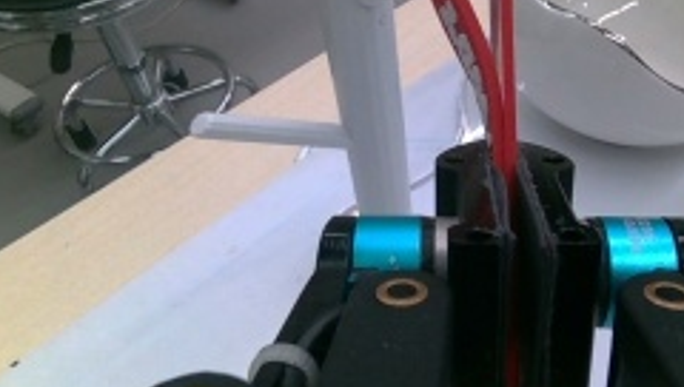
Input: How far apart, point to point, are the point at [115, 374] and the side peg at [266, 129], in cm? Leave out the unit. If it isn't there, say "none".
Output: 12.8
